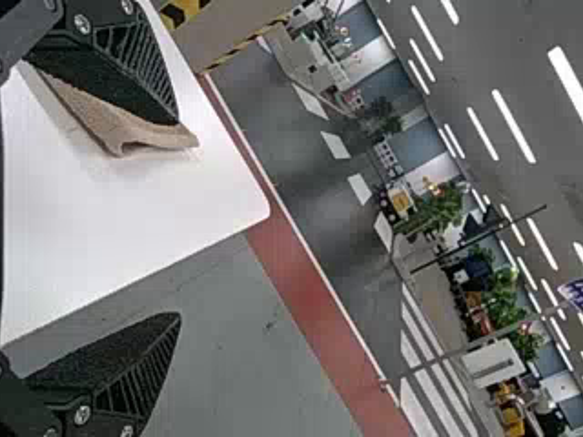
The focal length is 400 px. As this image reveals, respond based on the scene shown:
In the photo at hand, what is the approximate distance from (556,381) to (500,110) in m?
11.502

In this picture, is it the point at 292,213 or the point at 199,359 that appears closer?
the point at 199,359

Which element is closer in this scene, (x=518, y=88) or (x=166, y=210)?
(x=166, y=210)

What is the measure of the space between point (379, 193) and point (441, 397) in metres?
5.935

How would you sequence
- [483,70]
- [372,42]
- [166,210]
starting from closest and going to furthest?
[166,210], [483,70], [372,42]

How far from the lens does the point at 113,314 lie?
1375 mm

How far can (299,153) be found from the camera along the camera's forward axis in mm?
4729

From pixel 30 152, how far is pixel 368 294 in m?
4.178

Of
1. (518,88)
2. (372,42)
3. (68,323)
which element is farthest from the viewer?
(372,42)

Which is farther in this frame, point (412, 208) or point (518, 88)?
point (412, 208)

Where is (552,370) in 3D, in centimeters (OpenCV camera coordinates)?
(908.0, 530.5, 1278.6)

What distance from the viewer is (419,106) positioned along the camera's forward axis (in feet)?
39.848

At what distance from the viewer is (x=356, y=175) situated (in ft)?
26.044

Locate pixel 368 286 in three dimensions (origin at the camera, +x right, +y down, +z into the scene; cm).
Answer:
(88.1, 77.1, 441.0)

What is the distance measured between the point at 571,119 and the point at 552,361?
40.598ft

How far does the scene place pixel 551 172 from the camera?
5245mm

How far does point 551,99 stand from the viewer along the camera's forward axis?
159.97 inches

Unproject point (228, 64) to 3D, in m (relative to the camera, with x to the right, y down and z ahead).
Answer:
(-0.612, -1.529, 3.993)

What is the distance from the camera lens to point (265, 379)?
186.3 cm

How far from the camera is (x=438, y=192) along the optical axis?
8.941 meters

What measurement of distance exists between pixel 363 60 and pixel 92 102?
12436 millimetres

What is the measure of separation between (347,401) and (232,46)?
2571mm

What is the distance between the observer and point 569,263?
678.3 cm
